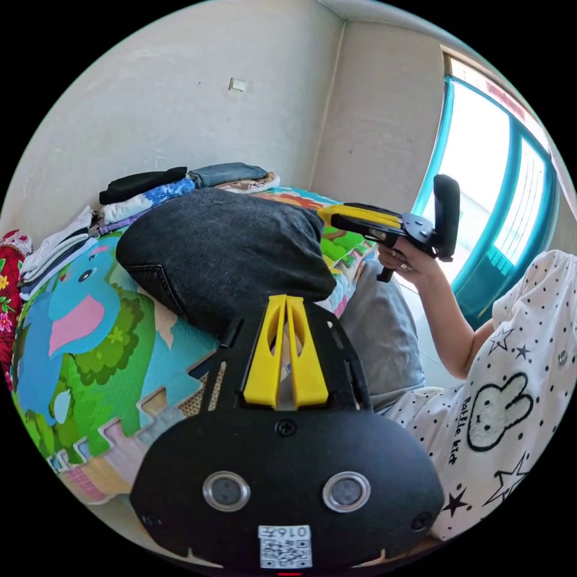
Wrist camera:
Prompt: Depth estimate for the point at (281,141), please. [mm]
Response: 1210

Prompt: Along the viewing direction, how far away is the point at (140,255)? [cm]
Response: 22.8

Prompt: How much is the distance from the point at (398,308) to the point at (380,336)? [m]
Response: 0.105

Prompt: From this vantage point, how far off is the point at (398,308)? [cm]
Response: 44.4

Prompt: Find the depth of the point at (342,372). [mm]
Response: 69

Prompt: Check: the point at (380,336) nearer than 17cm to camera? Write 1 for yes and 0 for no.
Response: 0

